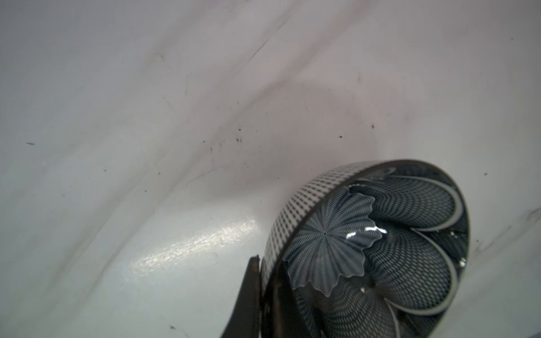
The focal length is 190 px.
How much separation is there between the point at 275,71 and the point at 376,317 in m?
0.156

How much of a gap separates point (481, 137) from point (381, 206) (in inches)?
4.43

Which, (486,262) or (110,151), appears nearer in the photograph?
(110,151)

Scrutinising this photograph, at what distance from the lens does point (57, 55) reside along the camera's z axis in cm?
10.6

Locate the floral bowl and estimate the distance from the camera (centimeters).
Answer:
(380,248), 12.7 centimeters

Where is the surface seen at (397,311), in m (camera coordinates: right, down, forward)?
(0.081, 0.086, 0.114)

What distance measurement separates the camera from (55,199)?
0.387ft

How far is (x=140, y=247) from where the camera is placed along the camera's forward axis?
0.131m

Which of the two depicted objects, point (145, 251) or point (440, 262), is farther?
point (145, 251)

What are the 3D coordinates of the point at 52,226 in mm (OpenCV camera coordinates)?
(-135, 40, 121)

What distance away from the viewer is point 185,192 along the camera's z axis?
0.420 feet

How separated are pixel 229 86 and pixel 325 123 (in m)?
0.069

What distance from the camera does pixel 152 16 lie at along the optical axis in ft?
0.354

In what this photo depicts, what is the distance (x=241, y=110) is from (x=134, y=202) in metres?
0.091

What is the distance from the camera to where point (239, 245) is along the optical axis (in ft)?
0.462

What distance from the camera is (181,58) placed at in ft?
0.373

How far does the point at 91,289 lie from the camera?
13.1cm

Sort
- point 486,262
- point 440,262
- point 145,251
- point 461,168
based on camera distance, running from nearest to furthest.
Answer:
point 440,262
point 145,251
point 461,168
point 486,262
